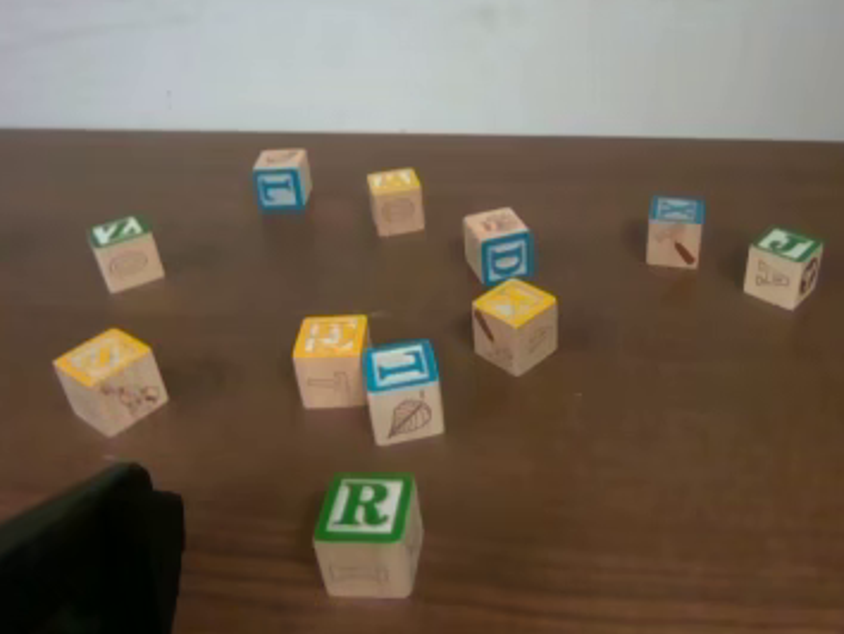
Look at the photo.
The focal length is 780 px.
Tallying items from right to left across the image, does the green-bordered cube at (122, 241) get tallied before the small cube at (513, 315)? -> no
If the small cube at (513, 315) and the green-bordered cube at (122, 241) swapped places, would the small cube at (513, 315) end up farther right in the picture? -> no
